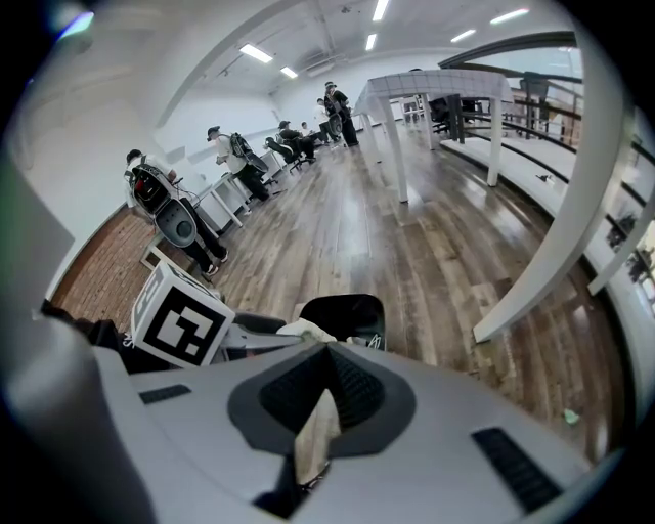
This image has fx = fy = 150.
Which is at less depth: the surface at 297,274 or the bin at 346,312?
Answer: The bin at 346,312
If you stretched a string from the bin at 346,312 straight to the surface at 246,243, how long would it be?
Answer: Roughly 1.59 metres
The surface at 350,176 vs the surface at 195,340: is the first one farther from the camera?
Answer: Yep
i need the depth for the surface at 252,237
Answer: Roughly 1.63 metres
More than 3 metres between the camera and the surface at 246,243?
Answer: Nope
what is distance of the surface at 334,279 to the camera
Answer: Roughly 0.78 metres
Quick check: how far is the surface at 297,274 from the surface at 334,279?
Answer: Roughly 0.26 metres
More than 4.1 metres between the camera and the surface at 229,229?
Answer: Nope
